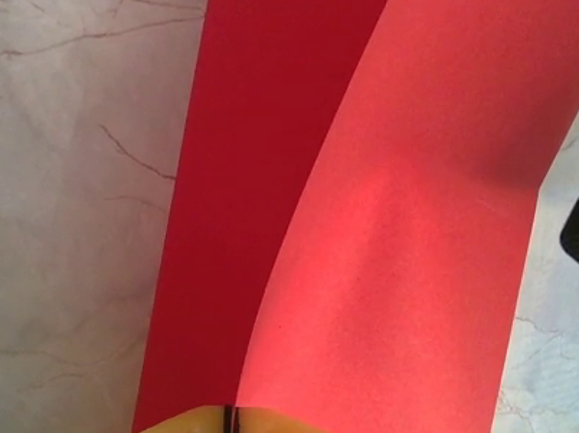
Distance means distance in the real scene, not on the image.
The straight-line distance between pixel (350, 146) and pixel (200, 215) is 3.7 cm.
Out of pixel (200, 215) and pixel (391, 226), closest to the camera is pixel (200, 215).
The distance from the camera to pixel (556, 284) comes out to 21.9 cm.
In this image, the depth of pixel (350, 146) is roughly 10.8 cm.
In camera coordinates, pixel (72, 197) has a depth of 7.2 cm.
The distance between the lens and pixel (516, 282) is 18.1 cm.
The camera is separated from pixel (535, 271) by 19.9 cm.
